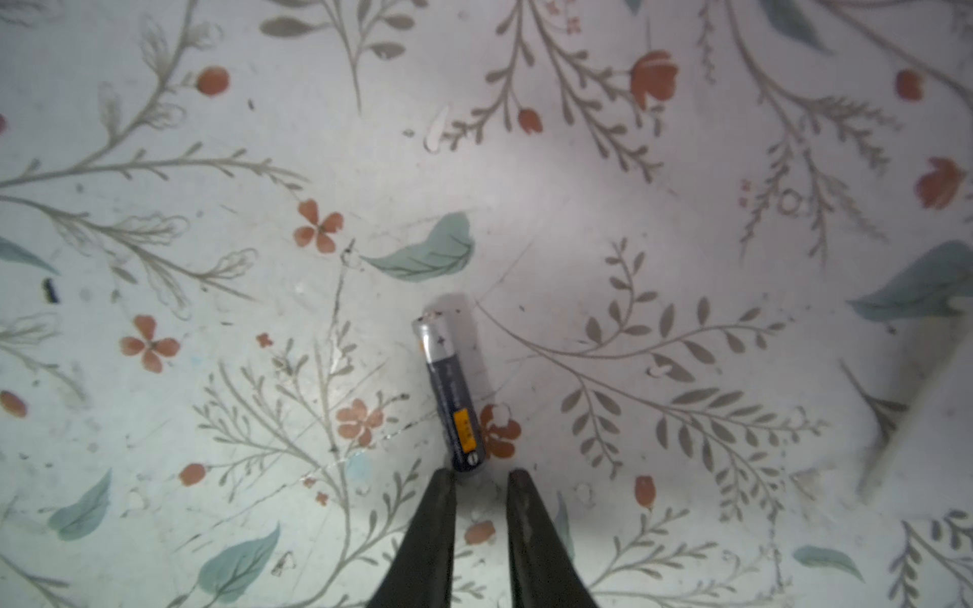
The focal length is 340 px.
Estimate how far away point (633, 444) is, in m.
0.096
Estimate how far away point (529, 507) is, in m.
0.077
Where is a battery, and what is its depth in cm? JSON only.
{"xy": [454, 402], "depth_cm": 9.1}
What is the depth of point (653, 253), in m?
0.088
